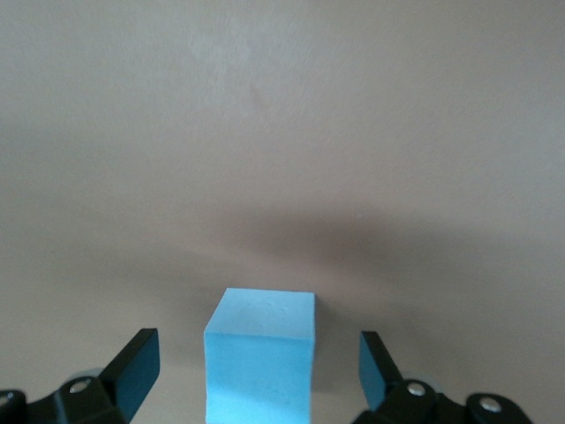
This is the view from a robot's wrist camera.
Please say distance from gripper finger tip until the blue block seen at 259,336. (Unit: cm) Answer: approx 1.5 centimeters
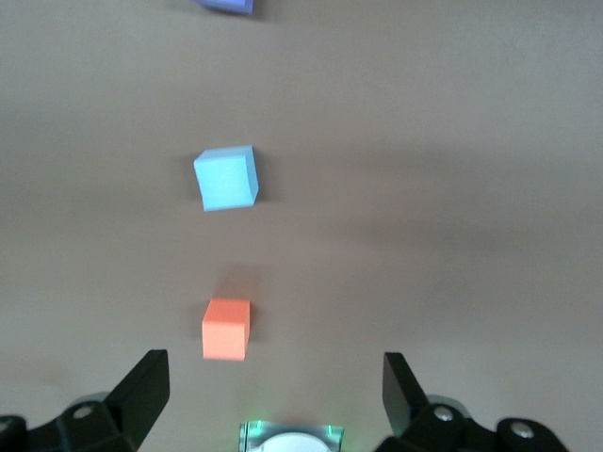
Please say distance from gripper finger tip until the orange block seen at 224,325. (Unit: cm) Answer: approx 37.0 centimeters
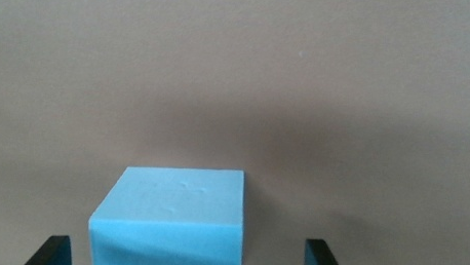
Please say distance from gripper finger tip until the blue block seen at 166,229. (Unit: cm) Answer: approx 2.3 centimeters
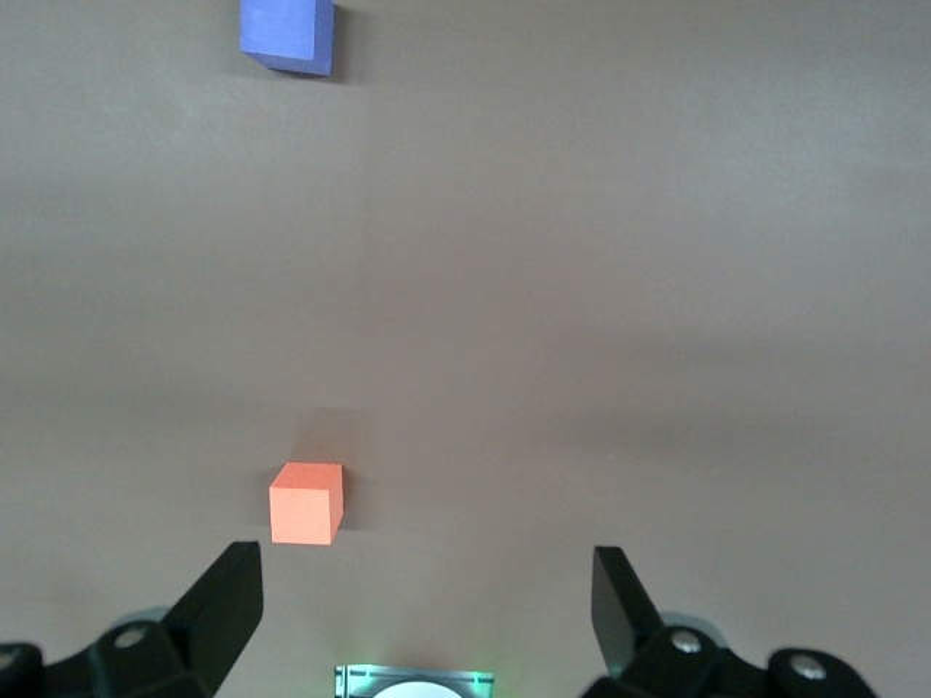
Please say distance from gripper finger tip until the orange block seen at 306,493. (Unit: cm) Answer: approx 43.1 centimeters
